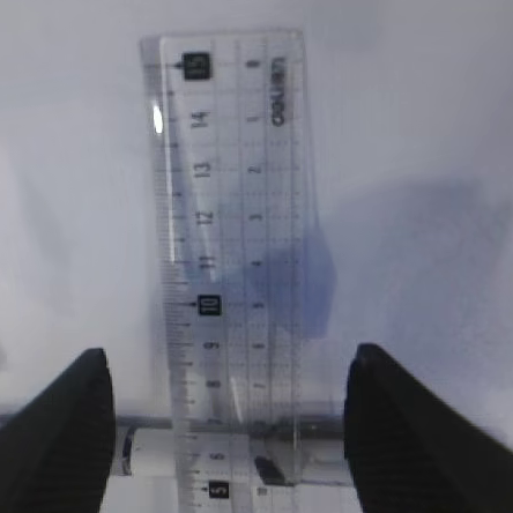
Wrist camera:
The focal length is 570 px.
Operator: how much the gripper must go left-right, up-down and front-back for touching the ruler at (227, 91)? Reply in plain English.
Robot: The move is 0.1 cm to the right, 5.5 cm up and 1.1 cm forward.
